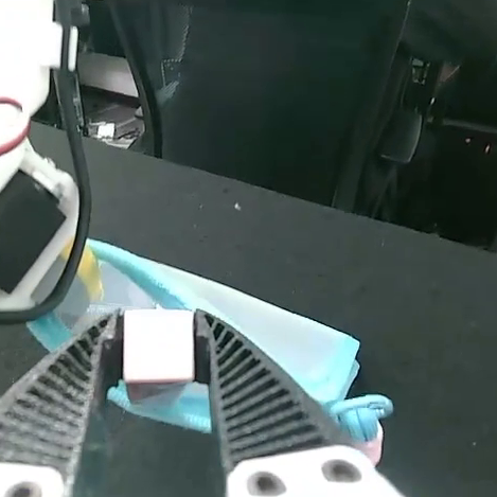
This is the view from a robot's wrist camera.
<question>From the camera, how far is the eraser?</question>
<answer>120 millimeters</answer>
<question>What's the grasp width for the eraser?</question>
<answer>17 millimeters</answer>
